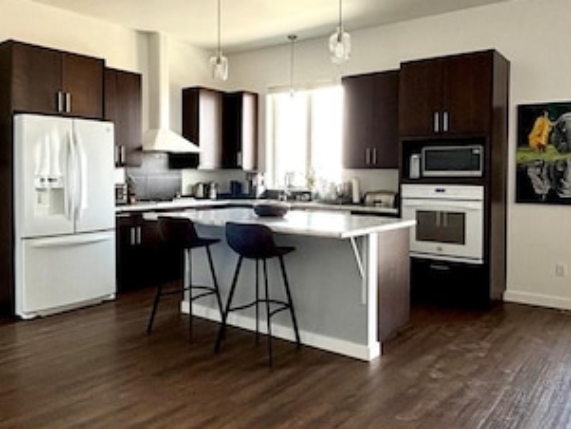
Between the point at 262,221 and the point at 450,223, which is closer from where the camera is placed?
the point at 262,221

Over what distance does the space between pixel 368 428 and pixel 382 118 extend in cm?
390

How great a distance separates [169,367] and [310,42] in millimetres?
4715

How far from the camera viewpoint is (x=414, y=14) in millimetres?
5560

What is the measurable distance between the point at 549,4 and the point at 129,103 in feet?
14.9

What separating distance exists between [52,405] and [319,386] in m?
1.57

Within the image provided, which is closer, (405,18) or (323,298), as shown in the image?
(323,298)

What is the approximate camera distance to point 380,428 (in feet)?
8.88

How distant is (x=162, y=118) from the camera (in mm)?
6246

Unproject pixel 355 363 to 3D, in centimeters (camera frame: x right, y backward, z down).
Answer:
(47, -357, 101)

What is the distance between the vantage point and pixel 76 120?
468cm

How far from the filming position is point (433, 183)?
5.29 metres

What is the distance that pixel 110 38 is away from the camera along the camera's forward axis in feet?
19.2

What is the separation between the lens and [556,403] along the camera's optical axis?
120 inches

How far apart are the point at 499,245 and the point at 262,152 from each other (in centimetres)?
343

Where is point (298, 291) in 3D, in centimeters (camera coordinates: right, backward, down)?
(9, -395, 58)

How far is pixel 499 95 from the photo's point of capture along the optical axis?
197 inches

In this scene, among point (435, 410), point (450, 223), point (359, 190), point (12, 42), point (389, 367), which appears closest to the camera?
point (435, 410)

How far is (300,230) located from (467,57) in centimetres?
277

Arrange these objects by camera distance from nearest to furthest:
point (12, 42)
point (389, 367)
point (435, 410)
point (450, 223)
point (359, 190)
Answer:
point (435, 410) < point (389, 367) < point (12, 42) < point (450, 223) < point (359, 190)

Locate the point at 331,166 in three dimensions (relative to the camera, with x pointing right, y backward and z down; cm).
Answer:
(59, -666, -66)

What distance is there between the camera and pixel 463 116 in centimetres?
499
